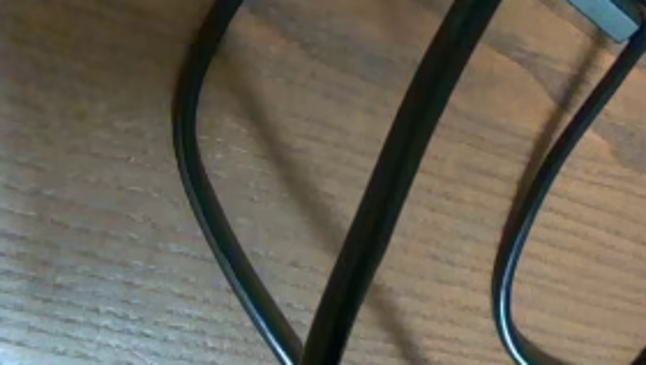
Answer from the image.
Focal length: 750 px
Does the spot at pixel (564, 176) or the spot at pixel (171, 206) sit farther from the camera?
The spot at pixel (564, 176).
Does the spot at pixel (171, 123) or the spot at pixel (501, 192) sit farther from the camera?
The spot at pixel (501, 192).
distance camera the spot at pixel (245, 343)
Report lengths in cm. Round it.
16 cm.
The spot at pixel (21, 204) is how far from the camera (cm)? Round it.
15 cm.
What's the distance to the spot at pixel (317, 10) from the camera position (cm)? Round it.
16 cm.
